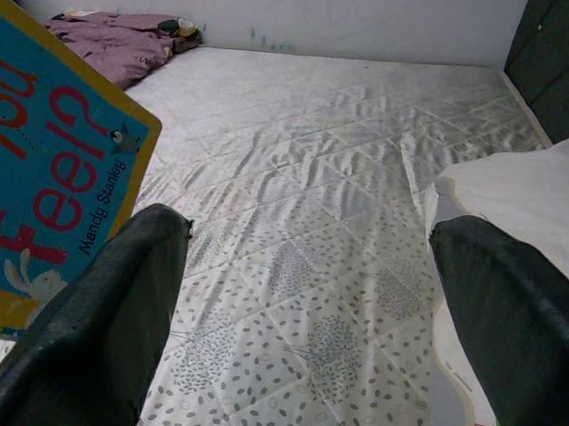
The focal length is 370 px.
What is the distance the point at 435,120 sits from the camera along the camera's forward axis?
93.3 centimetres

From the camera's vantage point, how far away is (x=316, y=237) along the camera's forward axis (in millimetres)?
611

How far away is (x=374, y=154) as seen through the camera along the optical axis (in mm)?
814

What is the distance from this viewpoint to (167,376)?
42.9 cm

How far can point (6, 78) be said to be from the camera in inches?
8.10

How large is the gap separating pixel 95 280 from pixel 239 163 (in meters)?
0.729

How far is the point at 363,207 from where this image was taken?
0.675 m

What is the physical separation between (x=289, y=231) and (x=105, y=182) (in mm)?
397

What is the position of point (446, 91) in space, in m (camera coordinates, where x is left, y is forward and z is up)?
(-0.459, 1.064, 0.345)

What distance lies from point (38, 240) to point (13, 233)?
0.013 meters

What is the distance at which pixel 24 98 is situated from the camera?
212 mm

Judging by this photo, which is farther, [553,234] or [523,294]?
[553,234]

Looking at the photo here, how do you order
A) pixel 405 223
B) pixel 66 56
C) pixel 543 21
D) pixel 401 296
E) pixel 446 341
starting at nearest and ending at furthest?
pixel 66 56
pixel 446 341
pixel 401 296
pixel 405 223
pixel 543 21

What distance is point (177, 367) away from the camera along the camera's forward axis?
0.438m

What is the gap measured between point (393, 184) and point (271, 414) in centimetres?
48.1

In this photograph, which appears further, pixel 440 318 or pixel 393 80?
pixel 393 80

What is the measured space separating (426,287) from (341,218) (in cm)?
18.1

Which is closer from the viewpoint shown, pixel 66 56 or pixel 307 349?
pixel 66 56

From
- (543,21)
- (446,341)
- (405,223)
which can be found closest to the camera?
(446,341)

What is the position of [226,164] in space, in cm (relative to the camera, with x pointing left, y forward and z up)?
(12.0, 77.8, 10.0)

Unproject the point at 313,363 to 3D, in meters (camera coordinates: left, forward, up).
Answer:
(-0.035, 0.445, -0.178)

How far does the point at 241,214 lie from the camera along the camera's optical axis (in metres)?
0.654

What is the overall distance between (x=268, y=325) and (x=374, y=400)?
15.2 centimetres
